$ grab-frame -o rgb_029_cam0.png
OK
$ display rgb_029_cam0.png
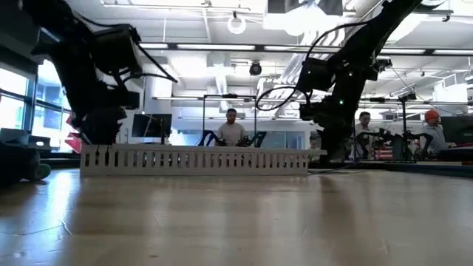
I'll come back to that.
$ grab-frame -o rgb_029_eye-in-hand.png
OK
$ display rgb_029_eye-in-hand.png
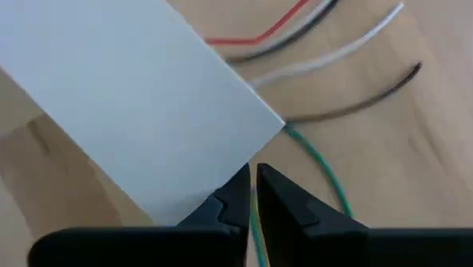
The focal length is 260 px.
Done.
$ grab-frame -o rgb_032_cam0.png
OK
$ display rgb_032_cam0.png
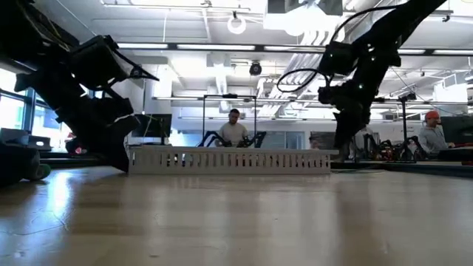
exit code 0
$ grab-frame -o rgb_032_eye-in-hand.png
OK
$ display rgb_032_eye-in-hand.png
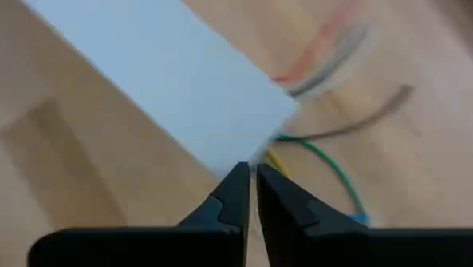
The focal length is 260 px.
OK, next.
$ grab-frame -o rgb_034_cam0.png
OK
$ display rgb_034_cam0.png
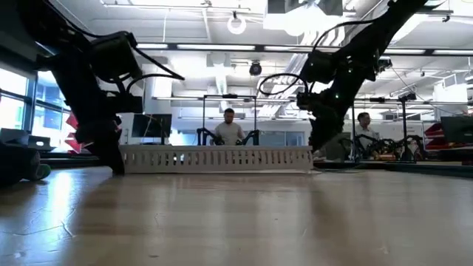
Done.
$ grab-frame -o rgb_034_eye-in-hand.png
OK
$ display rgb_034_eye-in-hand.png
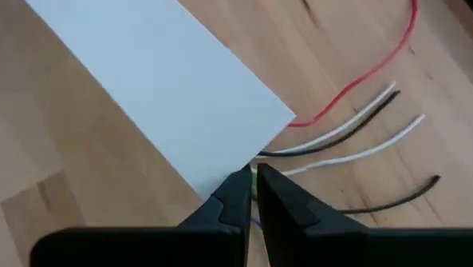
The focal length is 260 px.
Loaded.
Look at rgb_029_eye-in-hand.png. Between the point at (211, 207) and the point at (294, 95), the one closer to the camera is the point at (211, 207).
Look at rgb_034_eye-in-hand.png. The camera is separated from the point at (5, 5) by 7.4 in.
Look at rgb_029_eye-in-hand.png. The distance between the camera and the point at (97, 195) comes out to 5.0 in.
